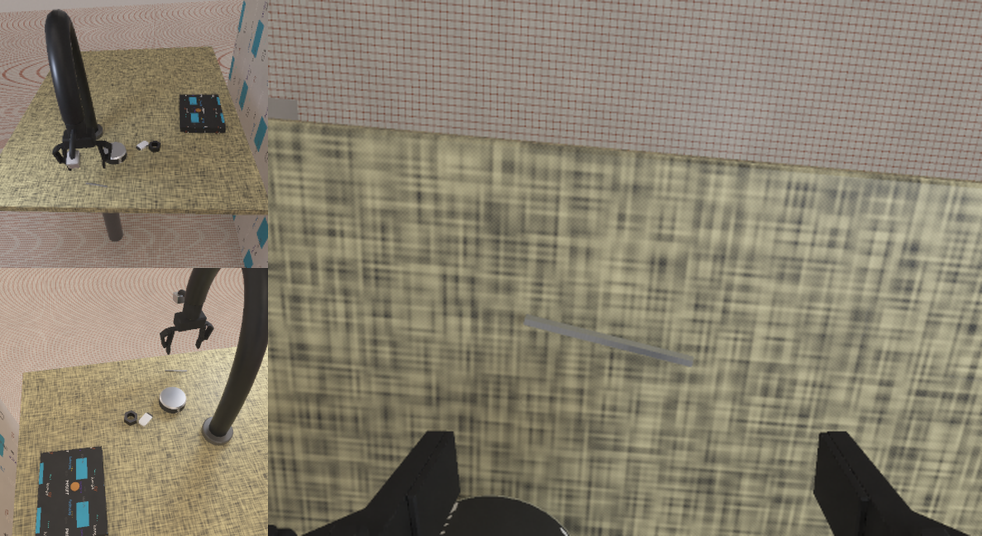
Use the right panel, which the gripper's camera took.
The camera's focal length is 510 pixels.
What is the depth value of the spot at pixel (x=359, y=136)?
208 millimetres
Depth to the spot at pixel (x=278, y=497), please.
254 millimetres
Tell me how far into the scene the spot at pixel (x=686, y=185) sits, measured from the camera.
211 millimetres
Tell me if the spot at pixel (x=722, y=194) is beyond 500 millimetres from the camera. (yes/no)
no
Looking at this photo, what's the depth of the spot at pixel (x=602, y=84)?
979 millimetres
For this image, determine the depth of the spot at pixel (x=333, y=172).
212 millimetres
